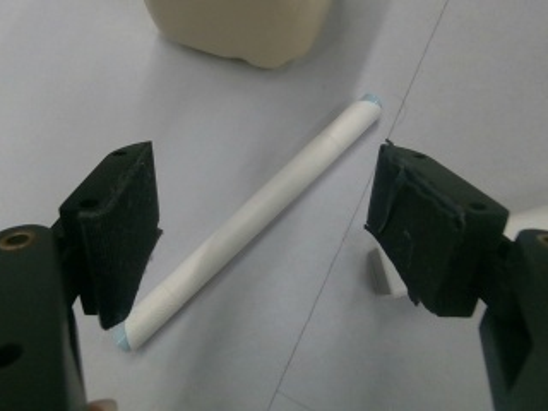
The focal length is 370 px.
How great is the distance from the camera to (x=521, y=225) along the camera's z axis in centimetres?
14.0

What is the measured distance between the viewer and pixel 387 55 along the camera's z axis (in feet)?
0.595

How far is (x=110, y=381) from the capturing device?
5.61 inches

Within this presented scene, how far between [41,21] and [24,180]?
92 millimetres

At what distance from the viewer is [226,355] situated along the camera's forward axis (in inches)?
5.75

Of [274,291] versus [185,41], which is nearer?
[274,291]

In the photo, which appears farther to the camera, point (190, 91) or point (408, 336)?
point (190, 91)

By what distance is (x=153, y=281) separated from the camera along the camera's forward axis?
15.3 centimetres

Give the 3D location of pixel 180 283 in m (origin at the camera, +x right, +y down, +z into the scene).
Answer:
(-0.037, 0.031, 0.144)

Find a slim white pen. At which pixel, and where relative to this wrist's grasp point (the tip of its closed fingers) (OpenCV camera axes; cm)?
(254,220), offset (-0.3, 1.1, 4.4)

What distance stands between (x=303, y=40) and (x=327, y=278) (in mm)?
101

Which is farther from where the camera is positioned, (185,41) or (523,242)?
(185,41)

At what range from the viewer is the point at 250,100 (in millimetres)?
176

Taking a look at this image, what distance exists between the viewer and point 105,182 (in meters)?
0.083

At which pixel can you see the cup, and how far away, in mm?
(240, 29), 152 mm

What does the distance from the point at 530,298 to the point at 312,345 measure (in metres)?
0.093

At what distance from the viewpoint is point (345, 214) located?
0.529 ft

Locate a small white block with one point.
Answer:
(384, 276)

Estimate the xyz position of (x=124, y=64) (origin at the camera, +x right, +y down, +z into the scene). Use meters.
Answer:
(-0.076, -0.072, 0.183)

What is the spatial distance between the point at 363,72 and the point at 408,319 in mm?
111
